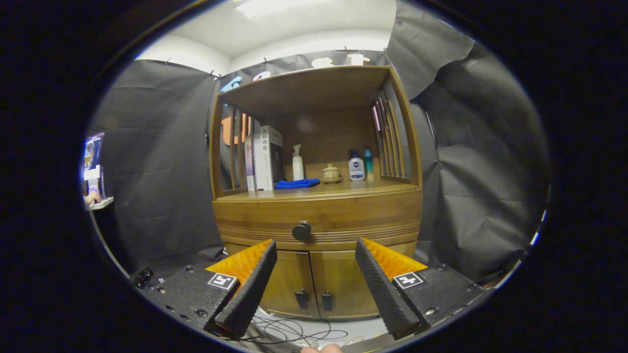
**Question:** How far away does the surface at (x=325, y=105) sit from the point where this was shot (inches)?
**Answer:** 22.9 in

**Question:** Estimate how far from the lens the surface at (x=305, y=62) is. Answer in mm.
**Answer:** 1078 mm

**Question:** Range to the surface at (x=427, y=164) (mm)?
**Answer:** 801 mm

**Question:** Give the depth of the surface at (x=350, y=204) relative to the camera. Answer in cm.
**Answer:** 31.7 cm

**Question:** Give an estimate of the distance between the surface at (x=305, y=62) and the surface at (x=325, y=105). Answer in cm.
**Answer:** 105.7 cm

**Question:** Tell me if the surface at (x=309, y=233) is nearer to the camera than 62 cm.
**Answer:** yes

